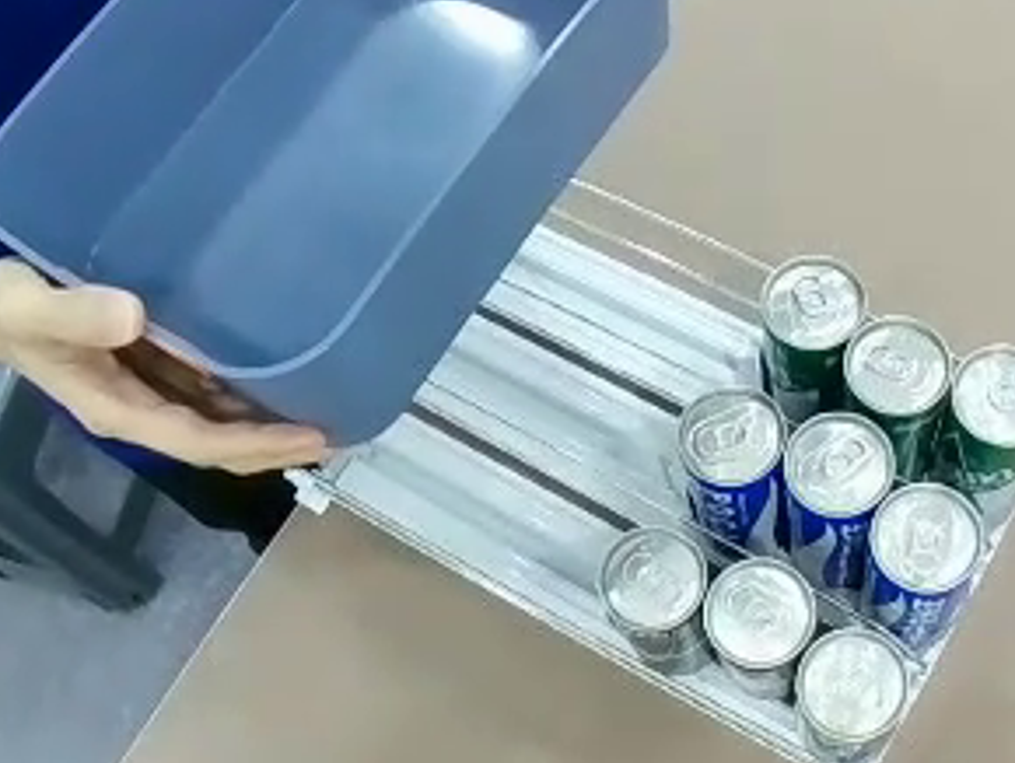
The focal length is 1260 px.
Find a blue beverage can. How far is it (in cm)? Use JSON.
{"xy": [838, 453], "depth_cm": 57.3}
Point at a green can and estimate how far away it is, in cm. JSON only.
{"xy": [897, 362], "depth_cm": 58.2}
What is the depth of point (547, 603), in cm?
71.6
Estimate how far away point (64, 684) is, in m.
1.726
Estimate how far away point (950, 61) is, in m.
0.795
